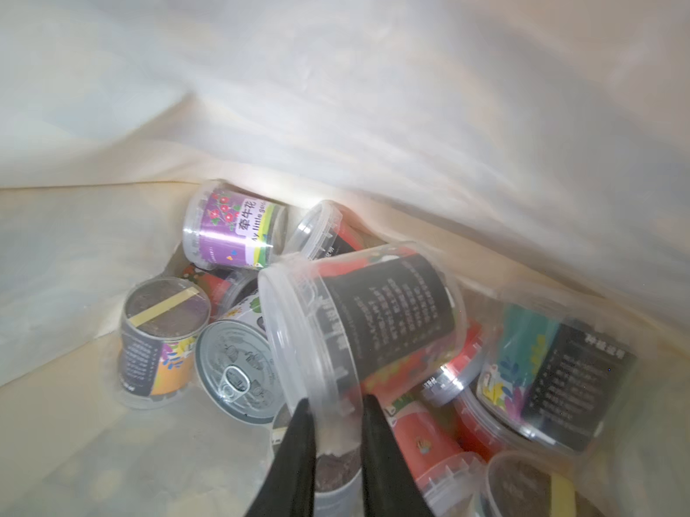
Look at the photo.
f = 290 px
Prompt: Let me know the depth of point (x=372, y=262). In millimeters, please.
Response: 115 millimeters from the camera.

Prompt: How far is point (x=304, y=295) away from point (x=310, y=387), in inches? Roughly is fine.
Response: About 1 inch apart.

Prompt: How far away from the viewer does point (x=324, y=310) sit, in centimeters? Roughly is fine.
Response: Depth: 9 centimeters.

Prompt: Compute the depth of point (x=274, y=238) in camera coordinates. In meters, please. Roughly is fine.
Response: Around 0.21 meters.

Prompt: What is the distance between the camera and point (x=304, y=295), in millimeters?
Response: 96 millimeters or so.

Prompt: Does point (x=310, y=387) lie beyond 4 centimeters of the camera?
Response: yes

